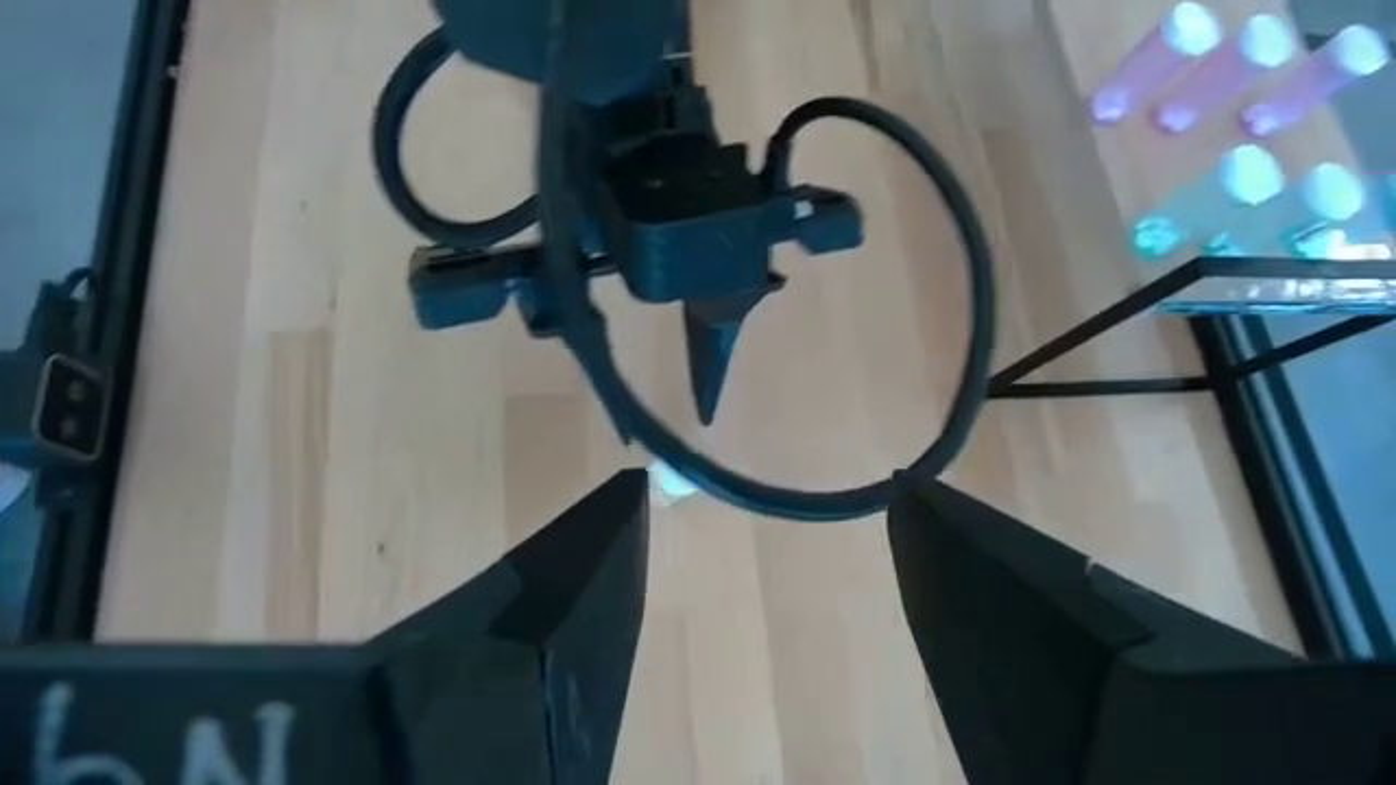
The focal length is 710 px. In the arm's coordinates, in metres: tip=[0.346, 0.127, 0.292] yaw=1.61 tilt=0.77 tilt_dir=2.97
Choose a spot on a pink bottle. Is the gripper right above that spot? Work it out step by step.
Pink bottle: at (1185, 35)
Going straight down, the gripper lands at: (604, 625)
Error right in the image: about 0.249 m
Error up in the image: about 0.261 m
Image right, in the arm's axes = (cos(yaw), sin(yaw)) = (cos(1.61), sin(1.61)) = (-0.039, 0.999)
Image up, in the arm's axes = (-sin(yaw), cos(yaw)) = (-0.999, -0.039)
Move = error right * image right + error up * image up = 0.249 * (-0.039, 0.999) + 0.261 * (-0.999, -0.039) = (-0.270, 0.239) m
Goal = tip + move = (0.346, 0.127) + (-0.270, 0.239) = (0.076, 0.366) m
Distance to move = sqrt((-0.270)^2 + 0.239^2) = 0.361 m
Lined up (within 0.02 m)? 0.361 >= 0.02, so no
